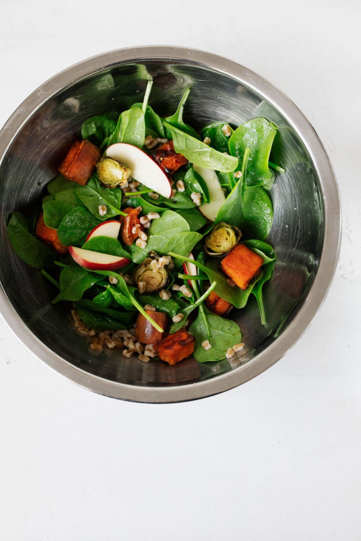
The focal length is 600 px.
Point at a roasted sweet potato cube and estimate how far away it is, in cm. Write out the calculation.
Position in the image: (80, 162)
Edges: (69, 179), (92, 143)
Span in pixels = sqrt((92 - 69)**2 + (179 - 143)**2) = 43 px
Physical span ~ 3.7 cm
Distance from the camera = focal length * physical span / span in pixels = 600 * 3.7 / 43 = 51.6 cm
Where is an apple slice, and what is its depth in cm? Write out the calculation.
Position in the image: (141, 167)
Edges: (111, 144), (171, 192)
Span in pixels = sqrt((171 - 111)**2 + (192 - 144)**2) = 77 px
Physical span ~ 6.6 cm
Distance from the camera = focal length * physical span / span in pixels = 600 * 6.6 / 77 = 51.4 cm
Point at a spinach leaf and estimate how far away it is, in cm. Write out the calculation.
Position in the image: (221, 282)
Edges: (169, 252), (247, 299)
Span in pixels = sqrt((247 - 169)**2 + (299 - 252)**2) = 91 px
Physical span ~ 7.7 cm
Distance from the camera = focal length * physical span / span in pixels = 600 * 7.7 / 91 = 50.8 cm
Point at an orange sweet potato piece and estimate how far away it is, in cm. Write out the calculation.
Position in the image: (241, 265)
Edges: (240, 288), (242, 244)
Span in pixels = sqrt((242 - 240)**2 + (288 - 244)**2) = 44 px
Physical span ~ 3.8 cm
Distance from the camera = focal length * physical span / span in pixels = 600 * 3.8 / 44 = 51.8 cm
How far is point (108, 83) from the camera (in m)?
0.496
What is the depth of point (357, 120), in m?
0.575
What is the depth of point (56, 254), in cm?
52.6
